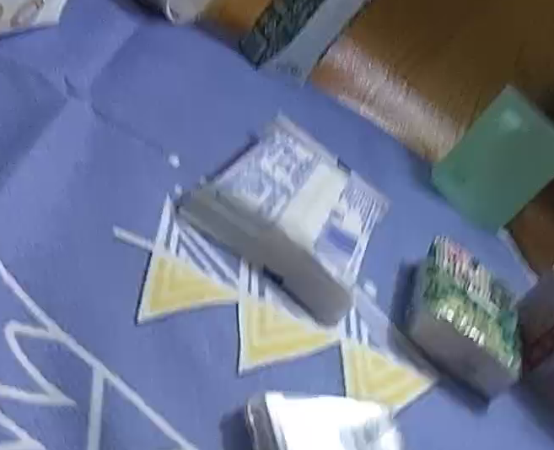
(1) Looking at this photo, what's the depth of the spot at pixel [514, 131]?
Solution: 43.9 centimetres
(2) From this vantage point, how far off is the spot at pixel [234, 2]?
Solution: 46.6 centimetres
(3) Let me know the depth of the spot at pixel [282, 344].
Solution: 21.6 centimetres
(4) What's the distance from my viewpoint to the spot at pixel [176, 403]?
Solution: 16.8 centimetres
(5) How far away from the viewer does the spot at pixel [135, 219] sit?
Solution: 21.8 centimetres
(6) Q: distance between the spot at pixel [176, 403] and the spot at pixel [234, 2]?
Solution: 37.1 centimetres
(7) How far is the spot at pixel [551, 295] from me, looking through this camera?
Solution: 31.3 centimetres
(8) what depth is the spot at pixel [197, 213] at
Solution: 24.0 centimetres
